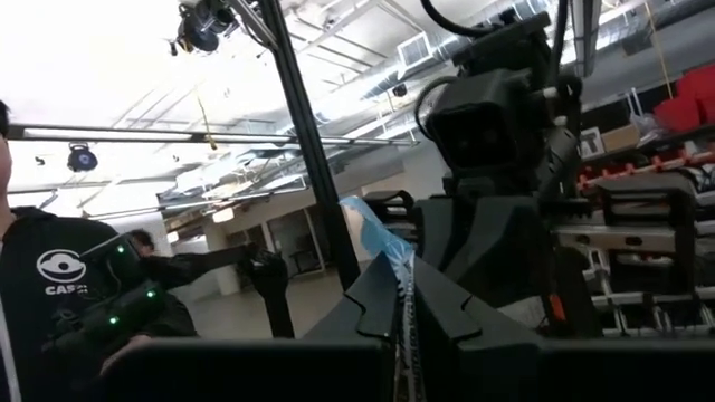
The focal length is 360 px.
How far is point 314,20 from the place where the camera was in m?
3.392

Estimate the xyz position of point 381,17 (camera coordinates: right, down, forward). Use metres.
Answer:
(0.227, -1.872, 3.613)

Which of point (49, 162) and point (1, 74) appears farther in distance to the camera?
point (49, 162)

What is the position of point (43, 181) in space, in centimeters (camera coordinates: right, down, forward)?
(-356.1, -24.7, 402.6)

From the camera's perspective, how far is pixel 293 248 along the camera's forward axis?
5.341 meters

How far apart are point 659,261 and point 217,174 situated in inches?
219.92

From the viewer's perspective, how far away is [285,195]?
540.6 centimetres

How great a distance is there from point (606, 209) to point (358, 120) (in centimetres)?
517.7

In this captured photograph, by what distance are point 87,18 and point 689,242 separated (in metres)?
3.330

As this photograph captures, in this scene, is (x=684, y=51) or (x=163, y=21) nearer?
(x=163, y=21)

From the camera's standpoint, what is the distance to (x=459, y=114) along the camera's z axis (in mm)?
205

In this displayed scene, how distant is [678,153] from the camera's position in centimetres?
166.8

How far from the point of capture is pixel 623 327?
183.5cm

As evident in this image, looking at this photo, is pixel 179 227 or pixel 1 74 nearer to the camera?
pixel 1 74

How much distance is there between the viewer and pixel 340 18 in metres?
3.433

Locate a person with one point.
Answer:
(56,278)

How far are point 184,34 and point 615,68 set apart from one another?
170.18 inches

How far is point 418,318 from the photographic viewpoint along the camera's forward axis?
7.9 centimetres
